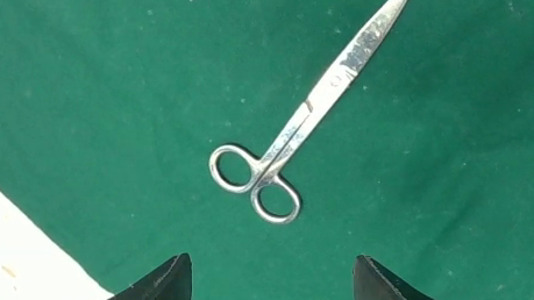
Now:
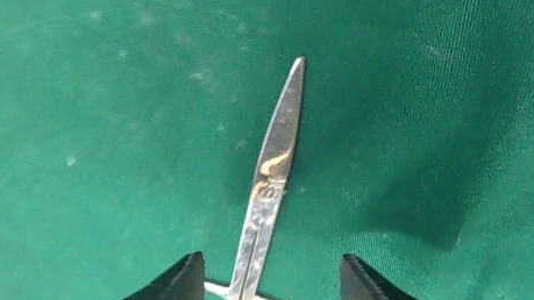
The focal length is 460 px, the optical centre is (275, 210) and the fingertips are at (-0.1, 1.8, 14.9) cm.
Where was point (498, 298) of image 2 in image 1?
[468, 231]
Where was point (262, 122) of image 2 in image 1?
[361, 20]
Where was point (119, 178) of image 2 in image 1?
[222, 27]
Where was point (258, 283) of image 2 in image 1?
[284, 165]
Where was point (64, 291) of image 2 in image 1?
[110, 122]
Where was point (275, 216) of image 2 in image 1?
[329, 106]
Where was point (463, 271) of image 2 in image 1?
[452, 200]
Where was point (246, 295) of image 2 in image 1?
[268, 173]
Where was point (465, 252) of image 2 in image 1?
[463, 180]
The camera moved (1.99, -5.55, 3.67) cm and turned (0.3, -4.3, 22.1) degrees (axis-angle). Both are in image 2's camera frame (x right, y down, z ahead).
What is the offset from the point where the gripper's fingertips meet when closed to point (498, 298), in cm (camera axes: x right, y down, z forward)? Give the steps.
In image 1: (468, 231)
Lens distortion: small
With the camera's turn undone = (468, 231) rotated by (-0.3, 4.3, -22.1) degrees = (503, 151)
Shift in y = 151 − 298 = -147 px
Pixels from centre = 151 − 210 = -59 px
Depth = (focal length × move down − pixels from centre × move ahead) ÷ shift = (460 × (-5.55) − (-59) × 3.67) ÷ (-147) = (-2553 − (-216.53)) ÷ (-147) = -2336.47 ÷ (-147) = 15.9 cm
Right of the camera = (x − centre x) × depth ÷ focal length = (498 − 275) × 15.9 ÷ 460 = 7.7 cm
Down from the camera = (y − centre y) × depth ÷ focal length = (298 − 210) × 15.9 ÷ 460 = 3.0 cm
From the fingertips = (right, down, depth) − fingertips = (7.7, 3.0, 15.9) − (-0.1, 1.8, 14.9) = (7.8, 1.2, 1.0) cm
Between the fingers? no
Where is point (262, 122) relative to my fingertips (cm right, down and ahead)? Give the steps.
In image 1: (361, 20)
Lens distortion: small
With the camera's turn undone = (361, 20) rotated by (-0.3, 4.3, -22.1) degrees = (318, -4)
Shift in y = -4 − 122 = -126 px
Pixels from centre = -4 − 210 = -214 px
Depth = (focal length × move down − pixels from centre × move ahead) ÷ shift = (460 × (-5.55) − (-214) × 3.67) ÷ (-126) = (-2553 − (-785.38)) ÷ (-126) = -1767.62 ÷ (-126) = 14.0 cm
Right of the camera = (x − centre x) × depth ÷ focal length = (262 − 275) × 14.0 ÷ 460 = -0.4 cm
Down from the camera = (y − centre y) × depth ÷ focal length = (122 − 210) × 14.0 ÷ 460 = -2.7 cm
From the fingertips = (right, down, depth) − fingertips = (-0.4, -2.7, 14.0) − (-0.1, 1.8, 14.9) = (-0.3, -4.5, -0.9) cm
Between the fingers? no
